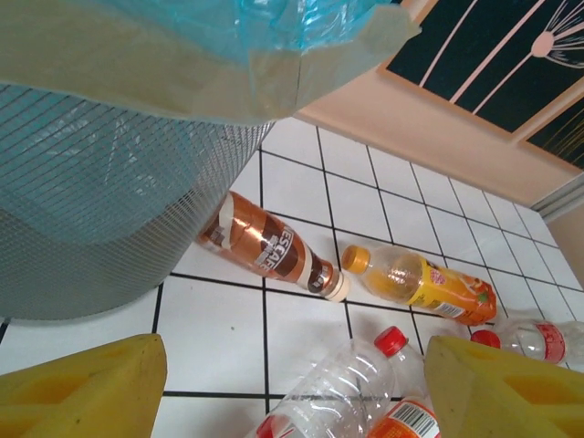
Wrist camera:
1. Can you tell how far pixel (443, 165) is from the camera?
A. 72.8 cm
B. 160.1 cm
A. 72.8 cm
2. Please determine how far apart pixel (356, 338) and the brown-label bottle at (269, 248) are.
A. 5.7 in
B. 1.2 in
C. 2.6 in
A. 5.7 in
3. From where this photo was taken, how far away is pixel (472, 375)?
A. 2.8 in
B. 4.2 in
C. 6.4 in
A. 2.8 in
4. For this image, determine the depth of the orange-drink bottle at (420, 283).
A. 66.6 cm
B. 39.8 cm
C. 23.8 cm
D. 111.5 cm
B. 39.8 cm
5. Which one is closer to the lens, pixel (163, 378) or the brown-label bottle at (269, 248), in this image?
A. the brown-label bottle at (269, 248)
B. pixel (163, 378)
B. pixel (163, 378)
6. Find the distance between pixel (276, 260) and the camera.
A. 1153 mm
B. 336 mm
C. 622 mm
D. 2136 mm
B. 336 mm
